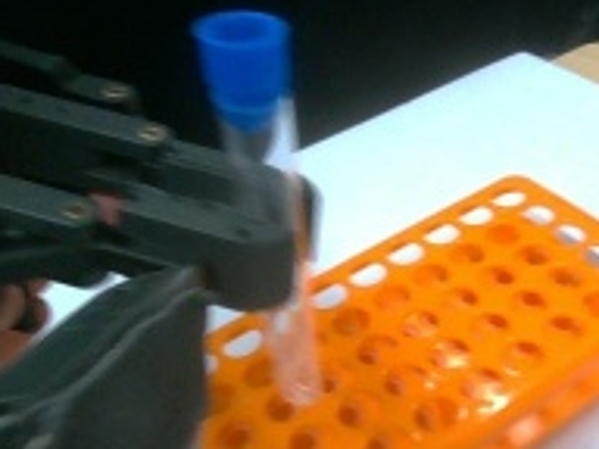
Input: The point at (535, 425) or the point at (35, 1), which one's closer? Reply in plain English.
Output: The point at (535, 425) is nearer.
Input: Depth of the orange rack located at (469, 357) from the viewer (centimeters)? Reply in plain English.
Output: 27.5 centimetres from the camera.
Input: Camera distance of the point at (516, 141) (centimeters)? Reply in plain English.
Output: Roughly 48.0 centimetres from the viewpoint.
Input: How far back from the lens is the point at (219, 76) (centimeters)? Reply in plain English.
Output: 13.7 centimetres.
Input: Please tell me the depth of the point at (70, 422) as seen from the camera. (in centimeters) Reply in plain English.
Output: It's roughly 6.8 centimetres from the lens.
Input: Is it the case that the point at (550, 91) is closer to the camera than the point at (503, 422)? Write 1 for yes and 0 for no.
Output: 0
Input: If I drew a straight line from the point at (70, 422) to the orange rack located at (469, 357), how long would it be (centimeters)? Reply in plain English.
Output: It comes to 23.0 centimetres.
